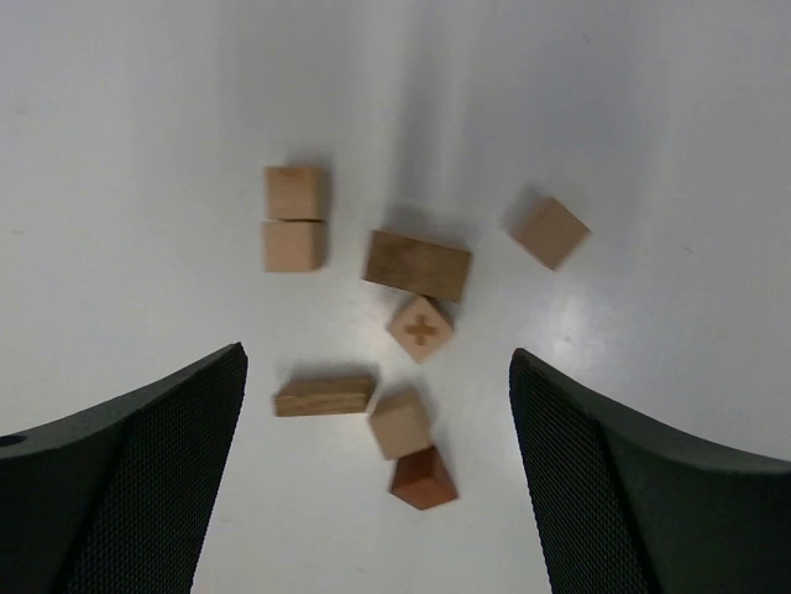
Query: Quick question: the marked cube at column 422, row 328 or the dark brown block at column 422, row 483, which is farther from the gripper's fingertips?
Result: the dark brown block
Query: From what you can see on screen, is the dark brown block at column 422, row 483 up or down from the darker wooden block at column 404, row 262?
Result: down
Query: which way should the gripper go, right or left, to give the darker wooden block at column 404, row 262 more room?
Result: left
